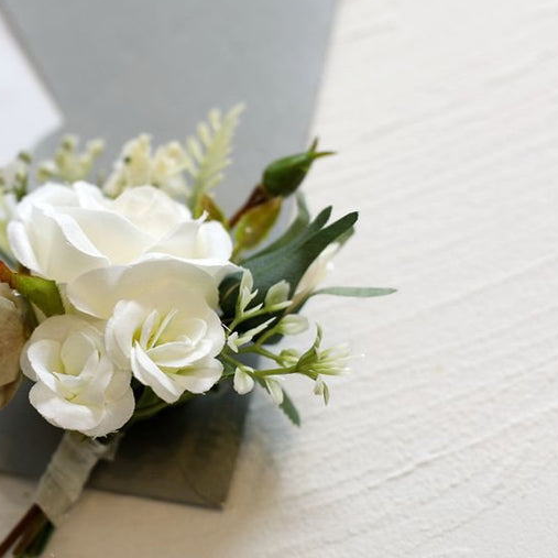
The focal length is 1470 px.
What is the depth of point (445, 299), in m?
0.390
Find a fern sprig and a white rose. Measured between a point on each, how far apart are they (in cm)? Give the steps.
Fern sprig: at (211, 152), depth ≈ 36.7 cm
White rose: at (111, 232), depth ≈ 32.5 cm
Gap in the image plane ≈ 3.2 cm
Depth gap = 36.7 − 32.5 = 4.2 cm
Straight-line distance = √(gap in the image plane² + depth gap²) = √(3.2² + 4.2²) = 5.3 cm
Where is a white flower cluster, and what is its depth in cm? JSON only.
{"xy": [120, 301], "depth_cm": 31.9}
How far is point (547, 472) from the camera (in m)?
0.360
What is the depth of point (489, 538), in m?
0.352
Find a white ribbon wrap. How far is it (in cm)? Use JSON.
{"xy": [69, 472], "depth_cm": 35.4}
